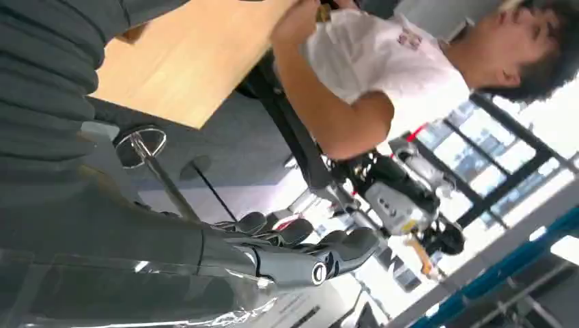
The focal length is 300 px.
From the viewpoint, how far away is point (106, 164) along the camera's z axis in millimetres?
1430

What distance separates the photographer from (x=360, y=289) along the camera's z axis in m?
5.497
